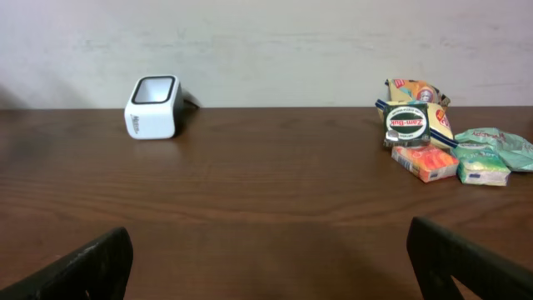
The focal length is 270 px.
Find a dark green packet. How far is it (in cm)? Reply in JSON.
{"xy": [405, 123], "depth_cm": 41.4}
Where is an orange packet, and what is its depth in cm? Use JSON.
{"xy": [426, 161], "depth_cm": 37.7}
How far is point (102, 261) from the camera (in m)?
0.076
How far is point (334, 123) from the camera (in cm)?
54.1
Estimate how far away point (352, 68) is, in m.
0.564
